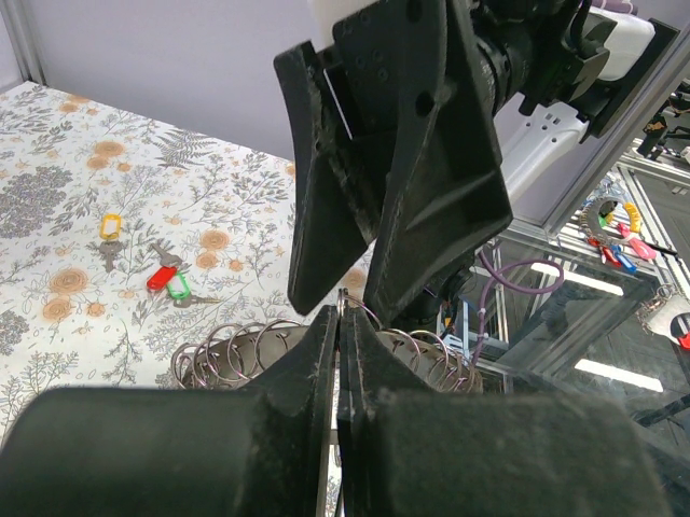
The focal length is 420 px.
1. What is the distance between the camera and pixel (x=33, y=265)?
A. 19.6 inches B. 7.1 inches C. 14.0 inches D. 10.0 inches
A. 19.6 inches
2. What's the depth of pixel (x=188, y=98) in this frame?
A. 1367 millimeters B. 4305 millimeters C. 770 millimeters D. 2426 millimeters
C. 770 millimeters
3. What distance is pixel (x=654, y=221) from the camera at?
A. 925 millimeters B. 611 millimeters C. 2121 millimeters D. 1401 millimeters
A. 925 millimeters
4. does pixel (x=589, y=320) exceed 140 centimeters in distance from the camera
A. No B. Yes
A. No
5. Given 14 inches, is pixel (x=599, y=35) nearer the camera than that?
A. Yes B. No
A. Yes
